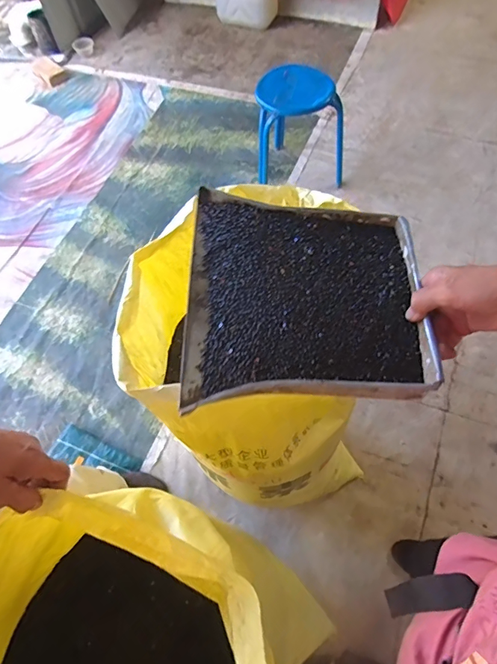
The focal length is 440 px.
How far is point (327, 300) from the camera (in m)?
0.431
